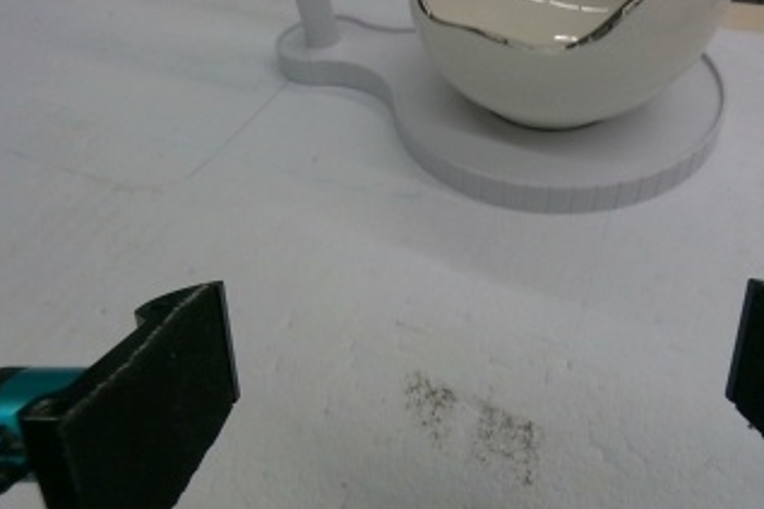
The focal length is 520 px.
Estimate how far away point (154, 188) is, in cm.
26.7
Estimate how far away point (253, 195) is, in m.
0.26
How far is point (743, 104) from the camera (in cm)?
27.4
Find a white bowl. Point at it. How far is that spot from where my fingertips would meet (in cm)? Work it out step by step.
Where the fingertips would meet: at (465, 310), depth ≈ 11.2 cm
White bowl: at (560, 58), depth ≈ 19.0 cm
Forward = object depth - fingertip depth = 19.0 - 11.2 = 7.8 cm
Right of the fingertips ≈ 4.1 cm
Down from the fingertips ≈ -8.7 cm
Total distance = √(forward² + right² + down²) = √(7.8² + 4.1² + (-8.7)²) = 12.4 cm
